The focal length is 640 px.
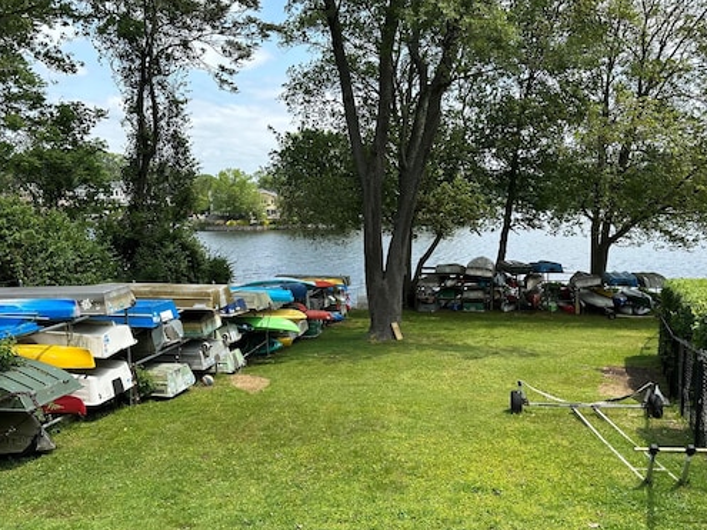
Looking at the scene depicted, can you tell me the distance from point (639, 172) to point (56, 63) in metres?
19.4

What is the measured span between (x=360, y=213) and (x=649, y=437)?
687 inches

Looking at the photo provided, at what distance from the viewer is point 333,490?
20.3ft

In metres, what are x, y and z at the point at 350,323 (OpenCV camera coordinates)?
(-0.10, 2.06, 22.38)

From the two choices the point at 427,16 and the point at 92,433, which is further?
the point at 427,16

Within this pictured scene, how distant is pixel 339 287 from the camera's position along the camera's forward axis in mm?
24031

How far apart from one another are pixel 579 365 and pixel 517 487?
7.57 metres

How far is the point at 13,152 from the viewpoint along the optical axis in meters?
16.3

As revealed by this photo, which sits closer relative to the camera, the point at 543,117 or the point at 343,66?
the point at 343,66

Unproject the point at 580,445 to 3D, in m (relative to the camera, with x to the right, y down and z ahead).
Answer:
(2.70, 2.14, 7.54)

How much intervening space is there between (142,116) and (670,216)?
19286mm

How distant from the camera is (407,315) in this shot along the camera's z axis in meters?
24.0

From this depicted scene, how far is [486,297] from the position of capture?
1004 inches

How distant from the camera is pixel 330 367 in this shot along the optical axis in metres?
13.3

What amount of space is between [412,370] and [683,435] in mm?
5477

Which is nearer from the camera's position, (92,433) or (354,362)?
(92,433)

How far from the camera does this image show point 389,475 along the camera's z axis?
6584 mm

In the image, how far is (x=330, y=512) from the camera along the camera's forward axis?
221 inches

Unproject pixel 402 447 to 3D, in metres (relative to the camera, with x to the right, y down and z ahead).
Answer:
(0.57, 2.15, 7.45)

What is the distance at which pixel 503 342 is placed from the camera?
650 inches

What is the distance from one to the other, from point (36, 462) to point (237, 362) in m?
5.93

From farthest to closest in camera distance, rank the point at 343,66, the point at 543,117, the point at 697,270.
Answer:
the point at 697,270
the point at 543,117
the point at 343,66

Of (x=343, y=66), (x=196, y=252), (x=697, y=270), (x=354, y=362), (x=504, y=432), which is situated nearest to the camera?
(x=504, y=432)
